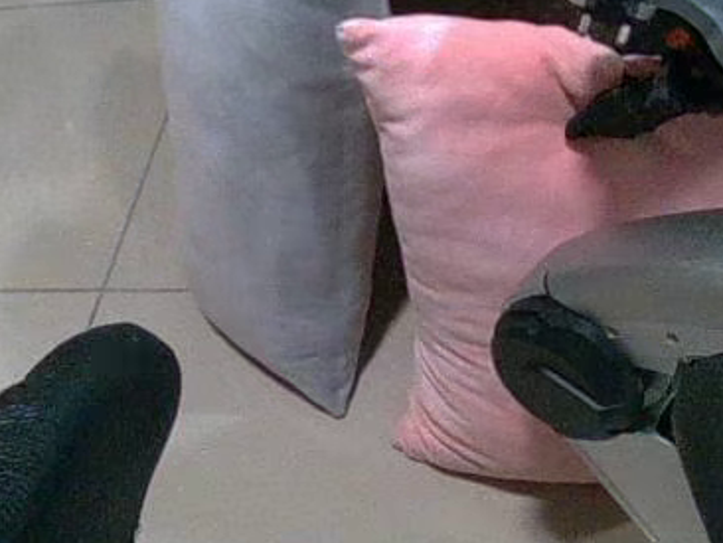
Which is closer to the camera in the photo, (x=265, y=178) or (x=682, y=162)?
(x=682, y=162)

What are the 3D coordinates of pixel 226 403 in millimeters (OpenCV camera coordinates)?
(-125, 123, 744)

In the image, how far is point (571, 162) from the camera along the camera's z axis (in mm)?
479

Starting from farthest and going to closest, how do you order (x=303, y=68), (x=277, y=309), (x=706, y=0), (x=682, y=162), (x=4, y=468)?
(x=277, y=309), (x=303, y=68), (x=682, y=162), (x=706, y=0), (x=4, y=468)

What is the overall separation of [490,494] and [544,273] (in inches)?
11.76

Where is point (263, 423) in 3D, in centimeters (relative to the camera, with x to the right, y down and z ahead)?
(-8.8, 13.8, 72.6)

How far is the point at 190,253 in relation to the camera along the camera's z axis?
2.450 ft

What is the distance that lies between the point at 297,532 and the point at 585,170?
378mm

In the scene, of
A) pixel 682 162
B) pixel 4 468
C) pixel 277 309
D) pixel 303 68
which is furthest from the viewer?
pixel 277 309

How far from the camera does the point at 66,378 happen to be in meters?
0.079

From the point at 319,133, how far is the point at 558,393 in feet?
0.873

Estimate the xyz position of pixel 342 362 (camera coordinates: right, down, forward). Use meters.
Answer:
(-0.016, 0.081, 0.716)

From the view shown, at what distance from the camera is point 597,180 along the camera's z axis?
0.478m

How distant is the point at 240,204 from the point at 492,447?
0.279 m

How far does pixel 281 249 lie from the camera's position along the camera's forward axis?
25.60 inches

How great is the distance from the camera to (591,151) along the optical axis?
0.471 metres

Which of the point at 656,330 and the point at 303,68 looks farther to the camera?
the point at 303,68

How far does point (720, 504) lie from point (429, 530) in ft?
1.934

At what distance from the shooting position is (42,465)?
0.219 feet

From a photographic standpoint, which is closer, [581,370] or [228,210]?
[581,370]

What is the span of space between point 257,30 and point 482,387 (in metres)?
0.304

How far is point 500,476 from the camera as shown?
2.179 ft

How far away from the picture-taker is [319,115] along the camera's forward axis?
57.8 centimetres
